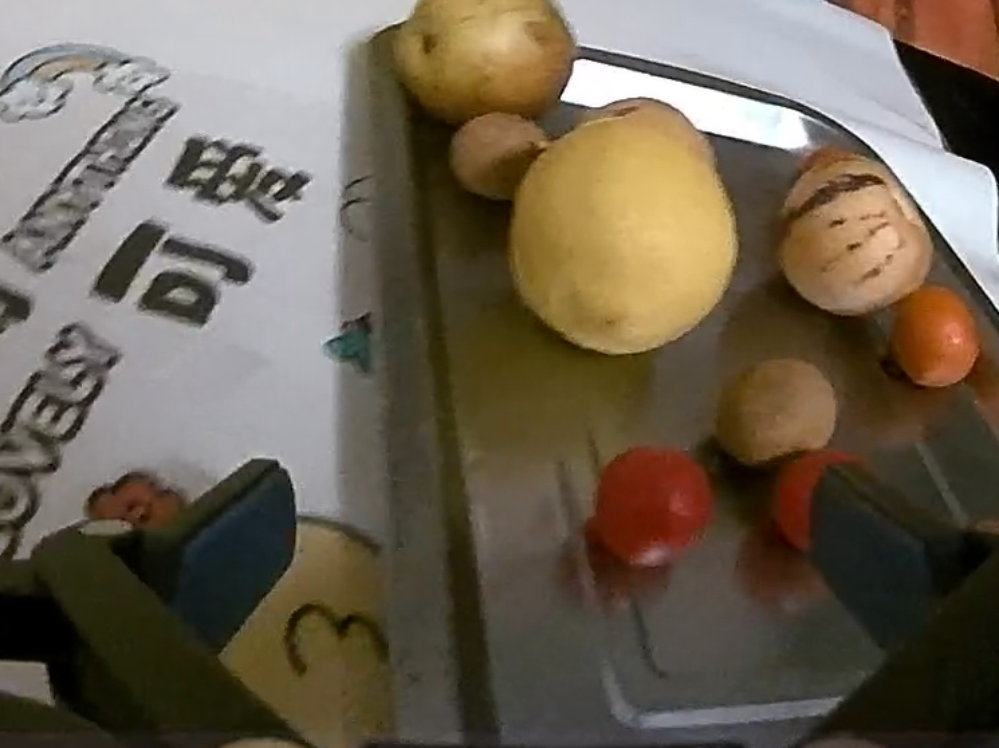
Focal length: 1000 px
If the large yellow fruit seen at (621, 245) rested centered on top of the smooth red tomato seen at (651, 493), would it hide the smooth red tomato seen at (651, 493) from a camera looking straight down?
yes

When adding a border on one side to centre the smooth red tomato seen at (651, 493), which side gets the border, right or left?
right

From one position equally far from both, which of the large yellow fruit seen at (621, 245) or the smooth red tomato seen at (651, 493) would only fit entirely in the frame at a wider zoom?
the large yellow fruit

